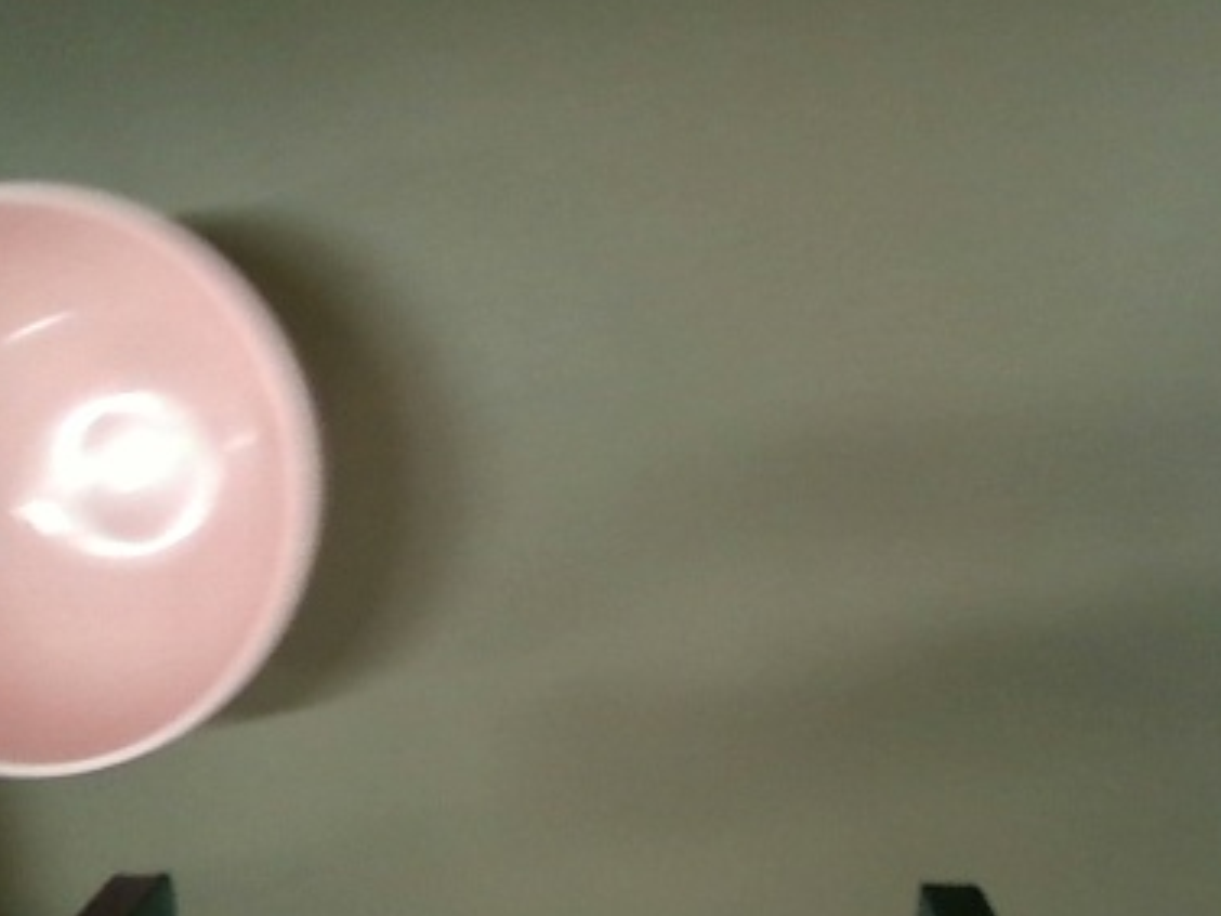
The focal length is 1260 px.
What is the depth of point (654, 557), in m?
0.337
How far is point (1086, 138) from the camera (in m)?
0.325
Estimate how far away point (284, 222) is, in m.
0.338
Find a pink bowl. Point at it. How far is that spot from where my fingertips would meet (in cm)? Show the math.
Where the fingertips would meet: at (558, 914), depth: about 16.4 cm
Pink bowl: at (30, 466), depth: about 33.1 cm
Forward = object depth - fingertip depth = 33.1 - 16.4 = 16.7 cm
Right of the fingertips: about -15.1 cm
Down from the fingertips: about -5.7 cm
Distance = sqrt(forward^2 + right^2 + down^2) = sqrt(16.7^2 + (-15.1)^2 + (-5.7)^2) = 23.2 cm
